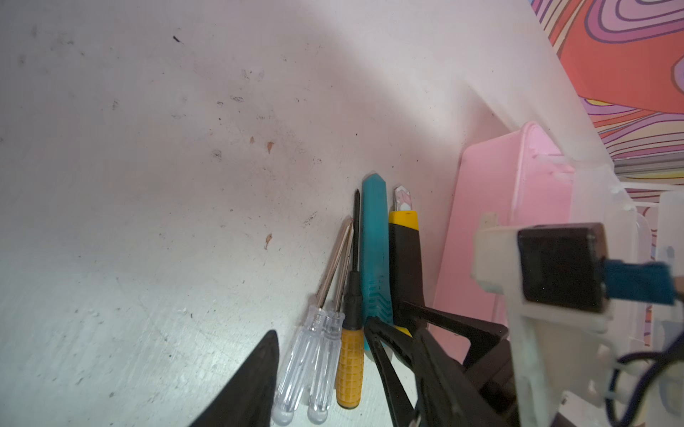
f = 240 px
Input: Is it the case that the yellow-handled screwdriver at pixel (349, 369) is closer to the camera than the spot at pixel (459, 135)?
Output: yes
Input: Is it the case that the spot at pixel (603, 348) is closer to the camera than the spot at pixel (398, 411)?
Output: yes
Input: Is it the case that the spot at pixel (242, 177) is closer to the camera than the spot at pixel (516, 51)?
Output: yes
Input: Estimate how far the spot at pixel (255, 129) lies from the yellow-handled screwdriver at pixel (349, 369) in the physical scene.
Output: approx. 0.183 meters
